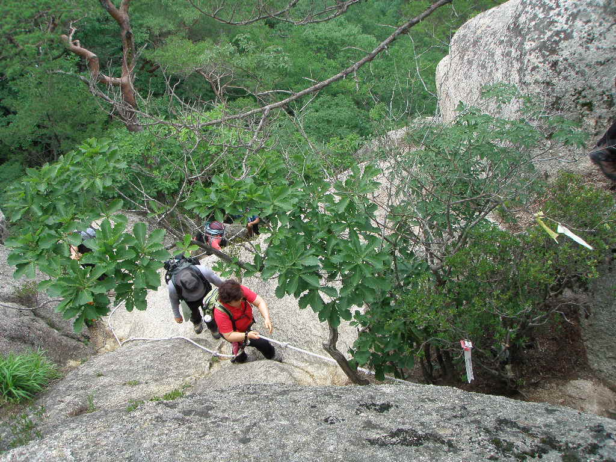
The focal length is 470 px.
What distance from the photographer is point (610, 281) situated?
13.4 feet

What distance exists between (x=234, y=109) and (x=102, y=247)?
5.48 m

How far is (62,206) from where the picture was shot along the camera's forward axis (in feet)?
9.82

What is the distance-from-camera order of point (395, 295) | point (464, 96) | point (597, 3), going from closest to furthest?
point (395, 295) < point (597, 3) < point (464, 96)

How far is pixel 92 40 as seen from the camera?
51.9ft

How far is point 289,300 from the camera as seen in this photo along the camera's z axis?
6434 millimetres

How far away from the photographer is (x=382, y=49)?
540 centimetres

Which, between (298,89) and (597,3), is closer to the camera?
(597,3)

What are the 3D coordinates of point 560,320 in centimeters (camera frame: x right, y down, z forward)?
(233, 83, 436)

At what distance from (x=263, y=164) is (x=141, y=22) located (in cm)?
1339

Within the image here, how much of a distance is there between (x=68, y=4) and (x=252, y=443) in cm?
1244

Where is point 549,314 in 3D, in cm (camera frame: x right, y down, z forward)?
(185, 64, 363)

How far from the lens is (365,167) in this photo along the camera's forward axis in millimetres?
3369

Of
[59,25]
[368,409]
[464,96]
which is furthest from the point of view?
[59,25]

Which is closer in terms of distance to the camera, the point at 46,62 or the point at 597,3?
the point at 597,3

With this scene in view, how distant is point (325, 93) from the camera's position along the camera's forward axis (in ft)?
48.4

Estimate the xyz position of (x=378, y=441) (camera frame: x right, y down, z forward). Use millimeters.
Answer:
(364, 1092, 2457)

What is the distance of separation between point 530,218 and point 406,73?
5.46 m

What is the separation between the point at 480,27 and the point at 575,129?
4.10 metres

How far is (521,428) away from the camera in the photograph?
8.05 feet

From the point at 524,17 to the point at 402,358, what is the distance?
218 inches

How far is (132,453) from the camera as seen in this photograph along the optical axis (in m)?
2.52

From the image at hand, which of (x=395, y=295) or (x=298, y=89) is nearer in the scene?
(x=395, y=295)
